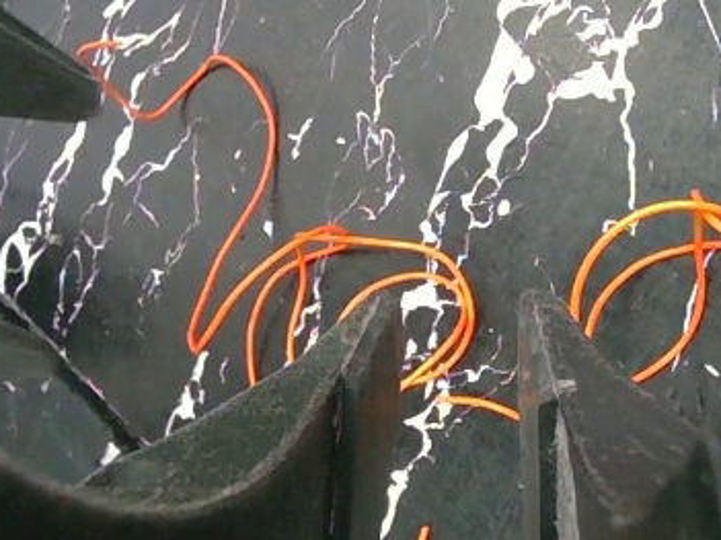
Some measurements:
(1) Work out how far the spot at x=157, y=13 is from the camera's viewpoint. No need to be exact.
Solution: I'd estimate 39 centimetres.
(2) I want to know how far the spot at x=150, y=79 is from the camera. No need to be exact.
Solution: Its depth is about 39 centimetres.
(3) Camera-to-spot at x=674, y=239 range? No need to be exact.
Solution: I'd say 23 centimetres.
